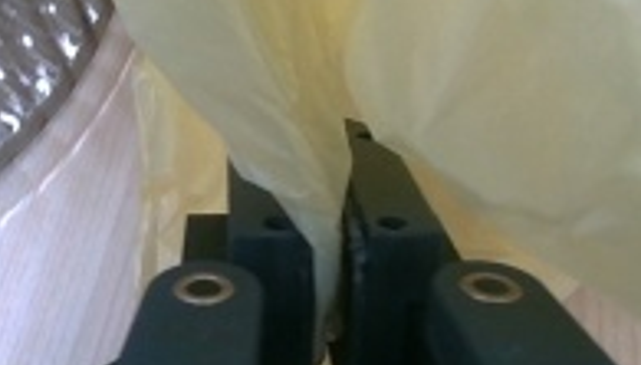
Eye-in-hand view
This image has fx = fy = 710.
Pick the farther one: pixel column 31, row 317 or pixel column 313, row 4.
pixel column 31, row 317
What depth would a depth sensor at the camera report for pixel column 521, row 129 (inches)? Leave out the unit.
4.8
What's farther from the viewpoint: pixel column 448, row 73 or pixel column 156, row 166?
pixel column 156, row 166
